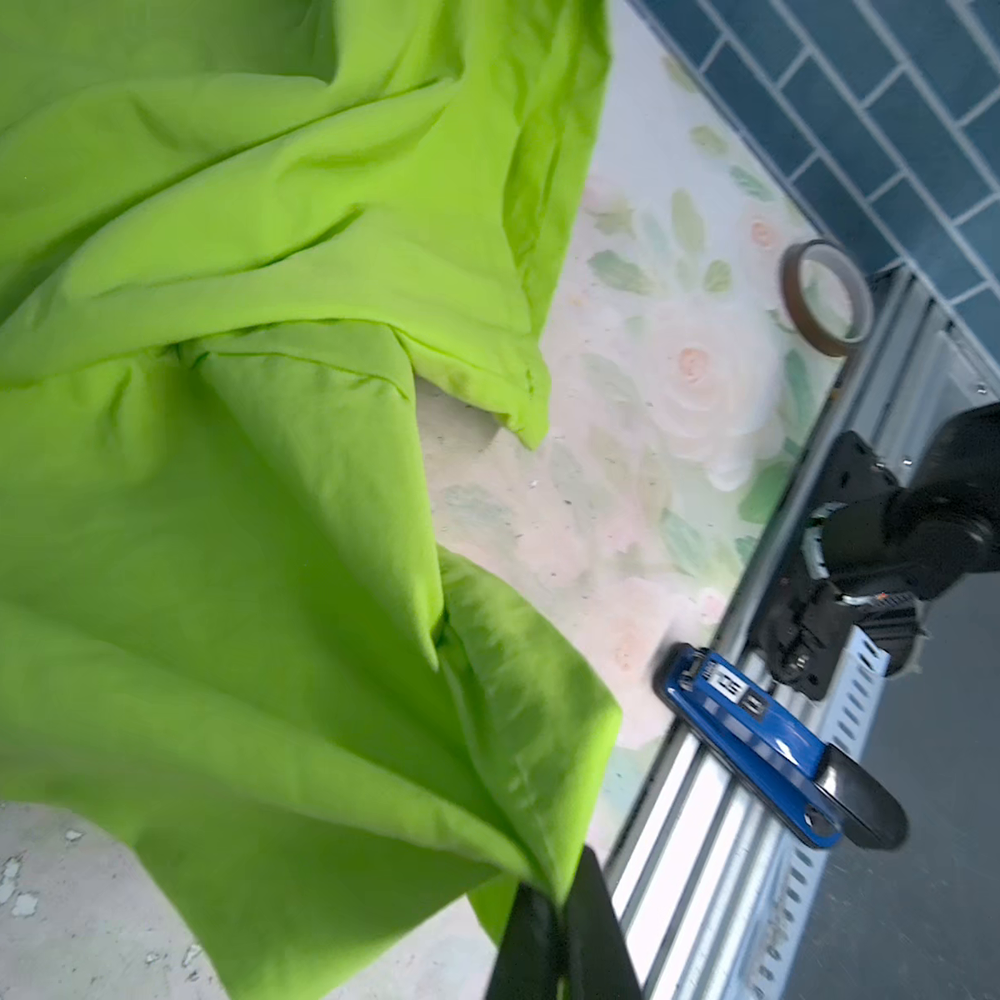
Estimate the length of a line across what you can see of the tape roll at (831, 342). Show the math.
Real size ~ 9.5 cm
Edges: (787, 249), (861, 341)
Size in the image = sqrt((861 - 787)**2 + (341 - 249)**2) = 118 px
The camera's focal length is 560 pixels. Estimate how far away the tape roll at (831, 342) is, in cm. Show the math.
Distance = focal length * real size / size in the image = 560 * 9.5 / 118 = 45.1 cm
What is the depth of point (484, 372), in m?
0.273
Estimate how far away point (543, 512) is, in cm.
33.4
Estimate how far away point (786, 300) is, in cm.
46.3
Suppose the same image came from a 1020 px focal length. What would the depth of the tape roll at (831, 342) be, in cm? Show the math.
Distance = focal length * real size / size in the image = 1020 * 9.5 / 118 = 82.1 cm
